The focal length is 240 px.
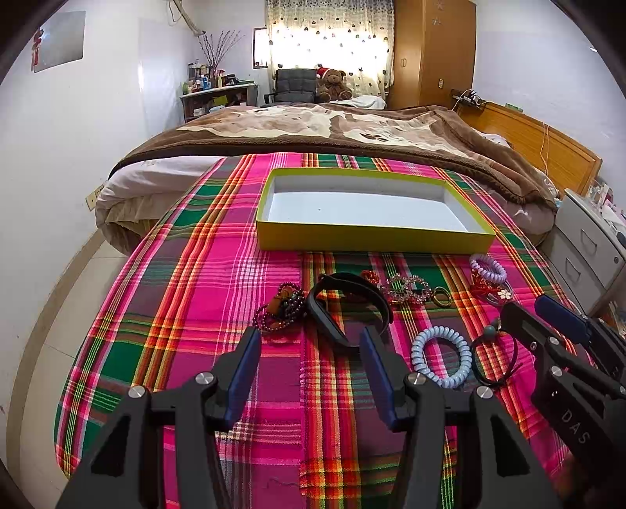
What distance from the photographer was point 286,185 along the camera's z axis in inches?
13.12

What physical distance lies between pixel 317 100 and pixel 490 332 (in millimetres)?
2575

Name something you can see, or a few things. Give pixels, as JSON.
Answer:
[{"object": "black band", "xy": [344, 302]}]

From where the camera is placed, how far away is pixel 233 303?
0.190 m

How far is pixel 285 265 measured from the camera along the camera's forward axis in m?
0.225

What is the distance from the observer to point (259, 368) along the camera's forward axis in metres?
0.151

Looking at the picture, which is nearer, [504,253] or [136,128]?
[504,253]

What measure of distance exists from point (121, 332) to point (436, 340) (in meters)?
0.265

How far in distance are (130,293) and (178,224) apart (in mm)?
119

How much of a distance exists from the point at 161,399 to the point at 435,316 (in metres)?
0.202

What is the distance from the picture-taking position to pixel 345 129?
3.213 ft

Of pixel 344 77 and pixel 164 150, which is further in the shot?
pixel 344 77

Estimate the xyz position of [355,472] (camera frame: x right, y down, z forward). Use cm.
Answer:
(2.7, 11.7, 10.0)

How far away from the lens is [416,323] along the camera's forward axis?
0.181 m

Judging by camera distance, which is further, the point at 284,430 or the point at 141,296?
the point at 141,296

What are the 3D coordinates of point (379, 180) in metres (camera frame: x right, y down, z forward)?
(0.106, -0.134, 0.335)

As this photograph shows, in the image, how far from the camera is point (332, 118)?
1140 mm

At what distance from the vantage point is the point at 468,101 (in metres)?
1.254
